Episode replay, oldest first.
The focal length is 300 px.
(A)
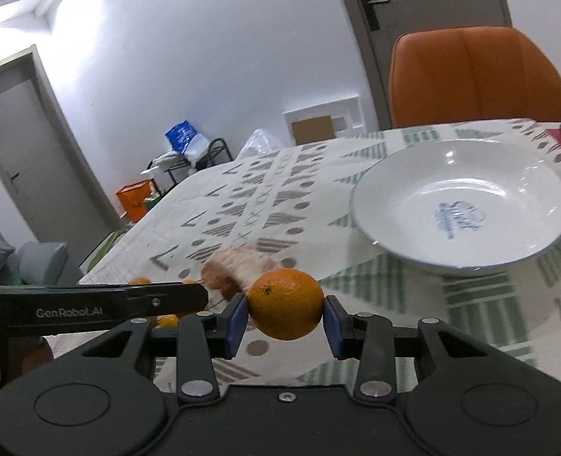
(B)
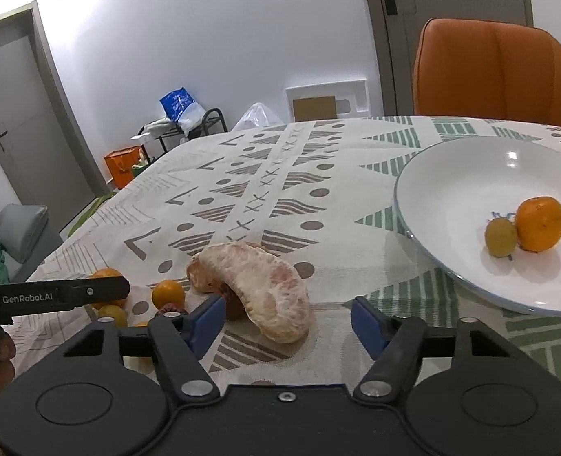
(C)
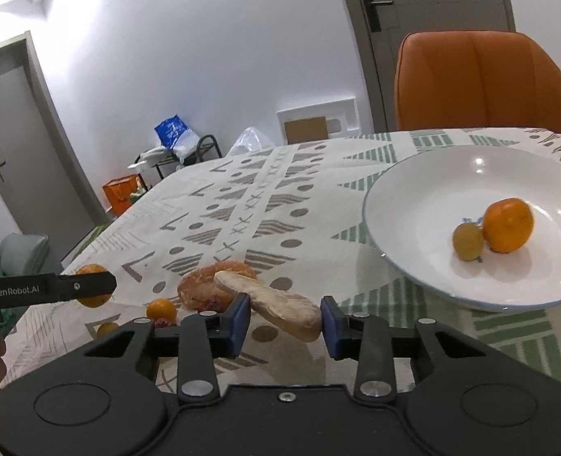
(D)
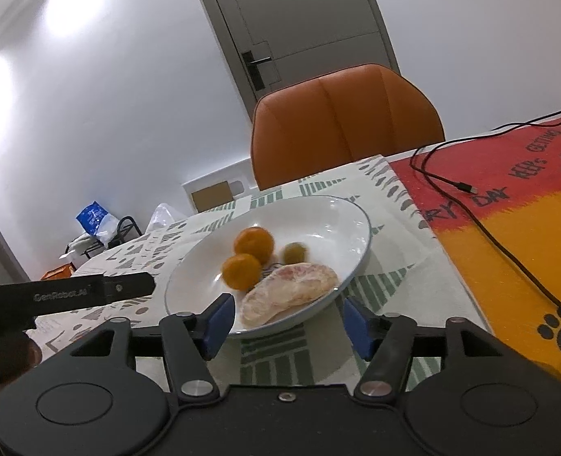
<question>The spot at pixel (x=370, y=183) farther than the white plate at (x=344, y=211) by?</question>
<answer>9.3 cm behind.</answer>
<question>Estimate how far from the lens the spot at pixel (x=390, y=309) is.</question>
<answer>Estimated at 21.0 cm.</answer>
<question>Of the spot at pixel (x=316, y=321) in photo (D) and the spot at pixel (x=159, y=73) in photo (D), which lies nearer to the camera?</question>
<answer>The spot at pixel (x=316, y=321) in photo (D) is the nearer one.</answer>
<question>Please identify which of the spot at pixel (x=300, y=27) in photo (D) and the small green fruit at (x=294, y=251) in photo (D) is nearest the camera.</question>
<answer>Closer: the small green fruit at (x=294, y=251) in photo (D)</answer>
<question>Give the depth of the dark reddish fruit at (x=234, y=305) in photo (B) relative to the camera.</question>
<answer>19.1 cm, roughly.</answer>
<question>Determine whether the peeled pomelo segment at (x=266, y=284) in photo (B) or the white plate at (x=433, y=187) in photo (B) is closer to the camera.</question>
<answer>It looks like the peeled pomelo segment is nearer.</answer>
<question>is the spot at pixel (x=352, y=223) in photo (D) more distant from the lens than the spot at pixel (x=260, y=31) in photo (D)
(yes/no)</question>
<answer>no</answer>
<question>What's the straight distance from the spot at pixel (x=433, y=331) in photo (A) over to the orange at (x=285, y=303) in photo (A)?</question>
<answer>Around 6.1 cm, point to point.</answer>
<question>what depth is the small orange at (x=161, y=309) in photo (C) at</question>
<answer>Roughly 22.0 cm.</answer>
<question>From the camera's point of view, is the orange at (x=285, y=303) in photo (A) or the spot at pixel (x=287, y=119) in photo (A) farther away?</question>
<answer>The spot at pixel (x=287, y=119) in photo (A) is the more distant one.</answer>
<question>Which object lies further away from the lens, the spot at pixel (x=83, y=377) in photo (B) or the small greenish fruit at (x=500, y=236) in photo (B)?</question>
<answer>The small greenish fruit at (x=500, y=236) in photo (B) is more distant.</answer>
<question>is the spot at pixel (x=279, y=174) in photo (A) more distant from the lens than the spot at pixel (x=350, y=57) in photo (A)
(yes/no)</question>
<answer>no</answer>
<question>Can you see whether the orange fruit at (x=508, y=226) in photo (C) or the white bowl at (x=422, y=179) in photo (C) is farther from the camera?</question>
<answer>The white bowl is deeper.</answer>
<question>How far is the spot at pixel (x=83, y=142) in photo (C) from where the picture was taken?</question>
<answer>Approximately 224.7 cm.</answer>
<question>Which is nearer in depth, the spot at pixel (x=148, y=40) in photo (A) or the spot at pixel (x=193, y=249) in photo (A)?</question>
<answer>The spot at pixel (x=193, y=249) in photo (A), by the look of it.</answer>
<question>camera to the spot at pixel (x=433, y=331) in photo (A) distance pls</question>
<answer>The spot at pixel (x=433, y=331) in photo (A) sits about 7.9 cm away.</answer>
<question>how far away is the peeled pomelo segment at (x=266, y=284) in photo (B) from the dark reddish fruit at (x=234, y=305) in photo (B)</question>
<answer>Looks like 2.7 cm.</answer>
